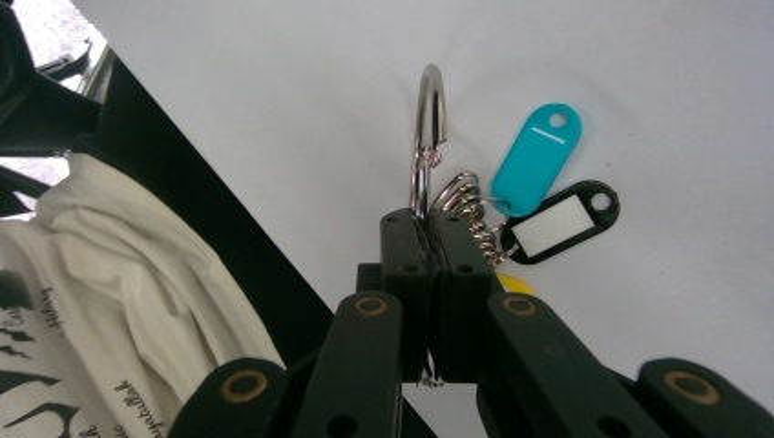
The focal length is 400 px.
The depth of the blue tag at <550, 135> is 15.5 cm.
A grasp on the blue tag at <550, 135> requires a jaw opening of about 2.1 cm.
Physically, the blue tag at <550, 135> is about 4.7 cm in length.
